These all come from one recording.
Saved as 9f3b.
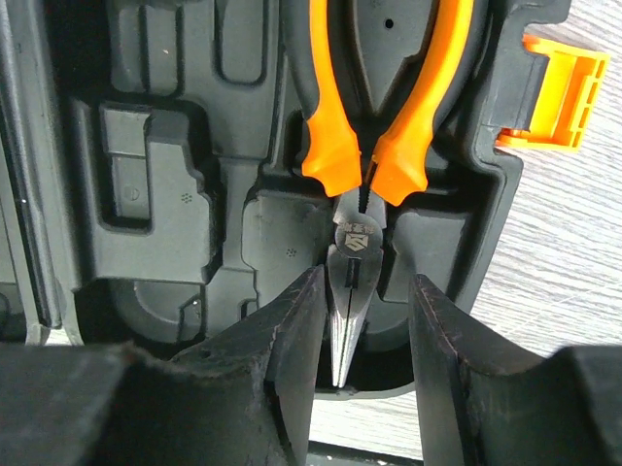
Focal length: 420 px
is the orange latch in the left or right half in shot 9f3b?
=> Right.
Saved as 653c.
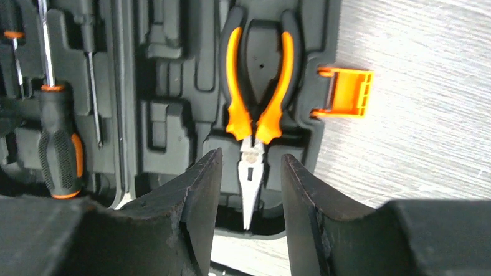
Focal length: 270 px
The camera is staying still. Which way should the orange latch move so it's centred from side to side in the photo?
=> Left.
